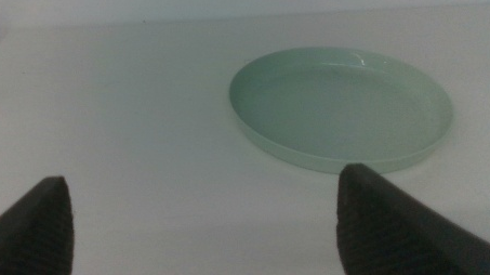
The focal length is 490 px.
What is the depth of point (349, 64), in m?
0.493
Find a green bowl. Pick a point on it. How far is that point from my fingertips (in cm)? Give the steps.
Where the fingertips would meet: pixel (213, 200), depth ≈ 11.9 cm
Green bowl: pixel (341, 105), depth ≈ 43.8 cm
Ahead = object depth − fingertip depth = 43.8 − 11.9 = 31.9 cm
Right of the fingertips ≈ 12.4 cm
Down from the fingertips ≈ -0.8 cm
Total distance = √(ahead² + right² + down²) = √(31.9² + 12.4² + (-0.8)²) = 34.2 cm
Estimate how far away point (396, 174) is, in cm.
35.7
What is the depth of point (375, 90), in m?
0.457
